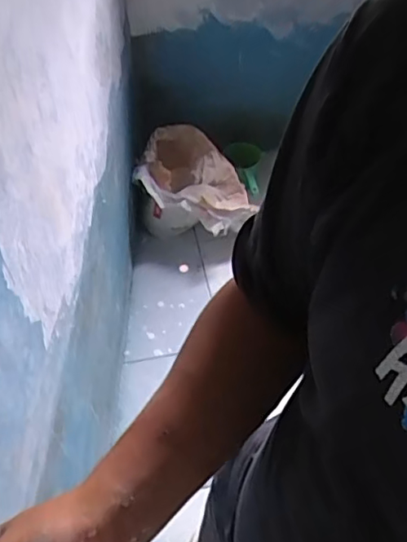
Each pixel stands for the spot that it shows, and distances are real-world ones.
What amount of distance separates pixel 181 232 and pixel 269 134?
0.474m

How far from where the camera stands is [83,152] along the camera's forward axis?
3.861ft

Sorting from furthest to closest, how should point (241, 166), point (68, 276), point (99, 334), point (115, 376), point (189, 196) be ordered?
point (241, 166)
point (189, 196)
point (115, 376)
point (99, 334)
point (68, 276)

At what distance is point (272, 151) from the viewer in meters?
2.066

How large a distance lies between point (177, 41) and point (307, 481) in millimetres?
1655

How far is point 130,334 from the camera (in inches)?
69.93

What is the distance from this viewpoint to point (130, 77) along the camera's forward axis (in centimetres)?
173.3

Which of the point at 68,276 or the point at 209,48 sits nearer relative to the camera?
the point at 68,276

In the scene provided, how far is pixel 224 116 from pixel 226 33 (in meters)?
0.279

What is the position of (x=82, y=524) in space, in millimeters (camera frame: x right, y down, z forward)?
(-79, 166, 376)

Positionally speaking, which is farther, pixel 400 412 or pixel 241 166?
pixel 241 166

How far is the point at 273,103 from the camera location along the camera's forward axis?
1947 millimetres

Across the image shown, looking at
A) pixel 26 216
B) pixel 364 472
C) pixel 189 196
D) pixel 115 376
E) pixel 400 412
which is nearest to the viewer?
pixel 400 412

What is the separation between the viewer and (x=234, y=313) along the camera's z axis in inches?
18.56

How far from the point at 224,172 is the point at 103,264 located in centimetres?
61.5

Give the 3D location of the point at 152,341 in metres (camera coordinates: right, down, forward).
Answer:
(-0.157, 0.216, 1.772)

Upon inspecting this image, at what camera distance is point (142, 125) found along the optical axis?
1814mm

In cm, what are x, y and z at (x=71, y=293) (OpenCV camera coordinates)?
(-25.8, 4.3, 111.0)

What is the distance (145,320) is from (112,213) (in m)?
0.444

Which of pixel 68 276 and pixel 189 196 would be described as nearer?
pixel 68 276

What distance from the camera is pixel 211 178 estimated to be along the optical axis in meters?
1.843

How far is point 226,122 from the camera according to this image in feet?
6.442

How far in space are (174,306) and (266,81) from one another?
31.61 inches
